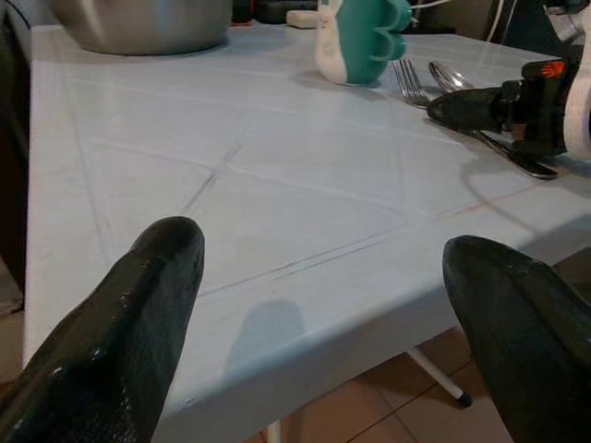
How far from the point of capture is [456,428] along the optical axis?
84.9 centimetres

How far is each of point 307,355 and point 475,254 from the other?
2.76 inches

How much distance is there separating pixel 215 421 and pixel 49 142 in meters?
0.23

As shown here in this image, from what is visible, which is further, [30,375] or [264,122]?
[264,122]

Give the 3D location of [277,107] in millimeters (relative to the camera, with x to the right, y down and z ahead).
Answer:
(-18, -99, 331)

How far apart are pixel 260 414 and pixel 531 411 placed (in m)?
0.09

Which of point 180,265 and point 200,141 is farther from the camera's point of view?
point 200,141

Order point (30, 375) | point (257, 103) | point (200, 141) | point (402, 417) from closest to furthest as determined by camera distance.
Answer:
point (30, 375) < point (200, 141) < point (257, 103) < point (402, 417)

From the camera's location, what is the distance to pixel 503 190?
0.752 ft

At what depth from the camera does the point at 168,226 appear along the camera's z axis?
9.1cm

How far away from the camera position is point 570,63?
229 millimetres

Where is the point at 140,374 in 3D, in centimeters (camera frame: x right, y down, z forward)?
(-2.7, 2.6, 6.5)

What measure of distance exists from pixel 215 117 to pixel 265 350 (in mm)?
223

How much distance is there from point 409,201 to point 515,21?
2.535 feet

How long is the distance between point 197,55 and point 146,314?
1.632ft

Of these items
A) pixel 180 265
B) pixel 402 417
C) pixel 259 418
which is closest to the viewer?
pixel 180 265

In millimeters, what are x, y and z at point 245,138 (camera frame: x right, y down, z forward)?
(-38, -59, 272)

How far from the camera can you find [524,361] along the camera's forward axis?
0.224 ft

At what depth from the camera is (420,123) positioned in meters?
0.32

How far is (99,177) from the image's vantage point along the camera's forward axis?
217 mm

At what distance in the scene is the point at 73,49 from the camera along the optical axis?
0.50 metres

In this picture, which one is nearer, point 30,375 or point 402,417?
point 30,375

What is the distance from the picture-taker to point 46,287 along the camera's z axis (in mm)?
145
